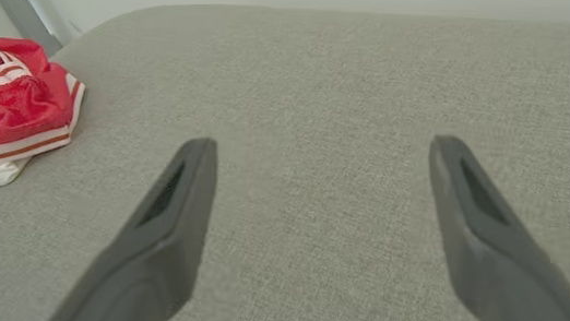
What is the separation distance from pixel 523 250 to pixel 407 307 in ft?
0.490

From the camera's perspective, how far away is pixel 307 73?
1.207 ft

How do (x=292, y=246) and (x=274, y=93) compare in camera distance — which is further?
(x=274, y=93)

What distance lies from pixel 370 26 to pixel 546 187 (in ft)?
0.717

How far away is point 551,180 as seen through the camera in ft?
0.788

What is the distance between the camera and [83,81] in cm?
46.7

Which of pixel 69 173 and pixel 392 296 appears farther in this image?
pixel 69 173

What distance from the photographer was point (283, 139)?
0.320m

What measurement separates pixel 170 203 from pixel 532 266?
0.187 ft

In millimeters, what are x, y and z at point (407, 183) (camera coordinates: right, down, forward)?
(61, 12, 265)

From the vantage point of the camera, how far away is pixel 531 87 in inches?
11.56

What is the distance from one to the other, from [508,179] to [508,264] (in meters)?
0.185

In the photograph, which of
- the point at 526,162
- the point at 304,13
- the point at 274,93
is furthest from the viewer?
the point at 304,13

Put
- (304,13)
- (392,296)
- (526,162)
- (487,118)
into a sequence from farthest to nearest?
(304,13) > (487,118) > (526,162) > (392,296)

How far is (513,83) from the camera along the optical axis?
0.986 feet

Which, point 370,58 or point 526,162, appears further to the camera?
point 370,58

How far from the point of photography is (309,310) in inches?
9.23

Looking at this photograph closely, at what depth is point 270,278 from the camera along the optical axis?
0.252 m

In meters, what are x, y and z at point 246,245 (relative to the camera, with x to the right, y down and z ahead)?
(-0.018, 0.040, 0.270)

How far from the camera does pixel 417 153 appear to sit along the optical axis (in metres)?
0.277

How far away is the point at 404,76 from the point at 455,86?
3.5 cm

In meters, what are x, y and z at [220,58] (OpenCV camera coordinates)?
(-0.051, -0.081, 0.424)

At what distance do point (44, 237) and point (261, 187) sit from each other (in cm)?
13.1
